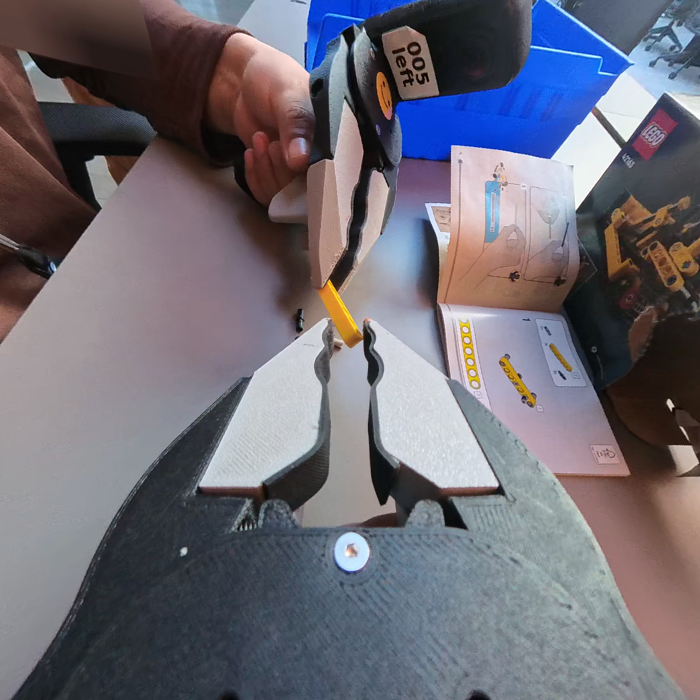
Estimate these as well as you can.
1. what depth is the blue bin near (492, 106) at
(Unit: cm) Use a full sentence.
Seen from the camera, the blue bin near (492, 106) lies at a depth of 29.1 centimetres.
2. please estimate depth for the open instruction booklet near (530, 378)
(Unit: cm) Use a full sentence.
The camera is separated from the open instruction booklet near (530, 378) by 20.0 centimetres.
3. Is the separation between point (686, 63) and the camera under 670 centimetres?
yes
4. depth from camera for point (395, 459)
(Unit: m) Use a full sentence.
The z-distance from the camera to point (395, 459) is 0.070 metres.
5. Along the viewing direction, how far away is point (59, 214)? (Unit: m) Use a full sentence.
The distance between the lens and point (59, 214) is 0.248 metres.
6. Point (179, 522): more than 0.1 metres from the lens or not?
no
